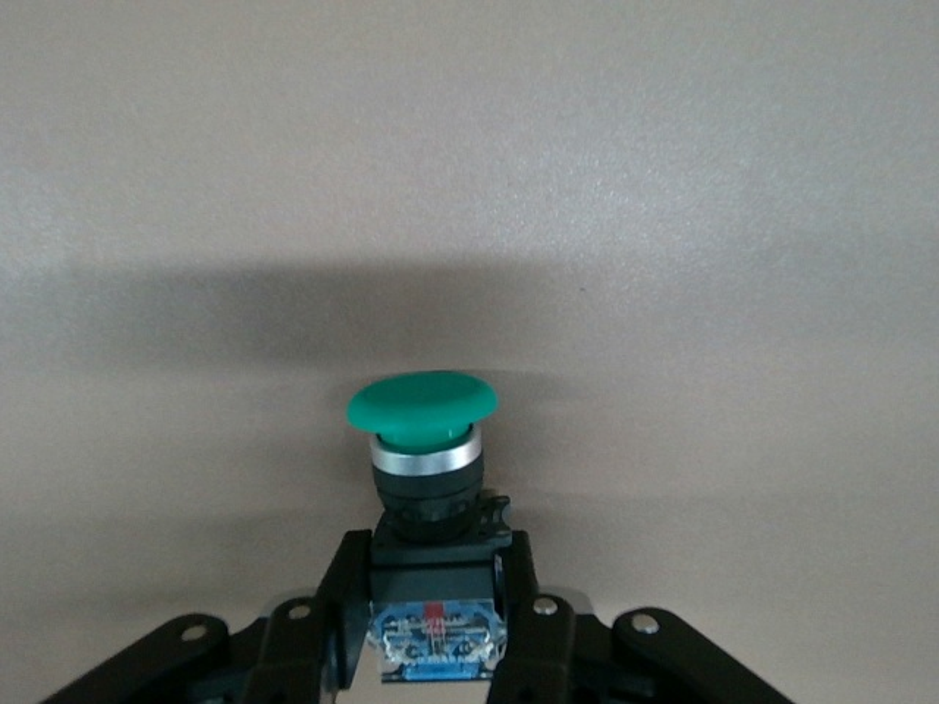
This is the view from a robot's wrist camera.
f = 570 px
In real life, the green-capped button is about 3.6cm long.
